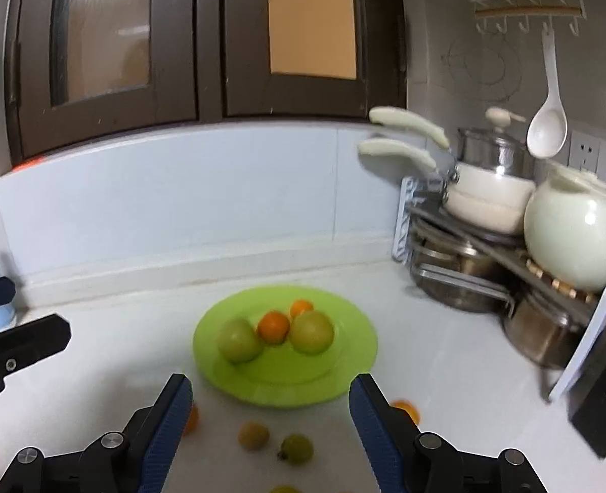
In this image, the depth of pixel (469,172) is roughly 40.8 cm.
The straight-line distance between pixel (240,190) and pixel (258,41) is 27.1 cm.
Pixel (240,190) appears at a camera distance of 47.5 cm.
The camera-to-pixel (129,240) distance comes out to 44.2 cm.
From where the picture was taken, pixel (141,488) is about 4.9 cm away.
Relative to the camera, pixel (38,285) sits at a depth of 39.4 cm.
